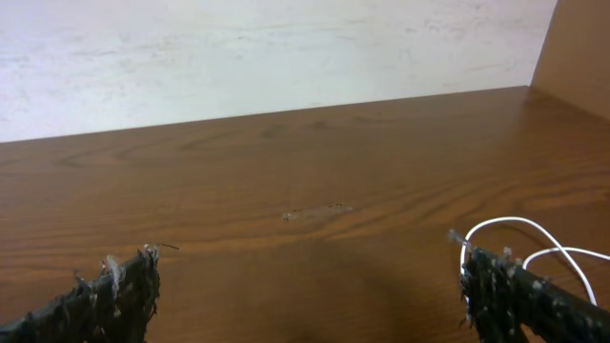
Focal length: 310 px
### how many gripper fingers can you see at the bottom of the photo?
there are two gripper fingers.

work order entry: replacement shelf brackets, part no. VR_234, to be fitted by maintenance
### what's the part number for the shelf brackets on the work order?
the part number is VR_234.

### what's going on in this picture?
a gripper with two dark, ragged-looking fingers is over a mostly bare brown wooden surface, with a pale wall behind it and a thin white cord on the right.

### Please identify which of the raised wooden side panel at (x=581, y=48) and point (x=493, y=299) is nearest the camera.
point (x=493, y=299)

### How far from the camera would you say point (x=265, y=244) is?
31.8 cm

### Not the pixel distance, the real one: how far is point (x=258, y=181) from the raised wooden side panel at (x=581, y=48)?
59.9 cm

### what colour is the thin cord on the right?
the cord is white.

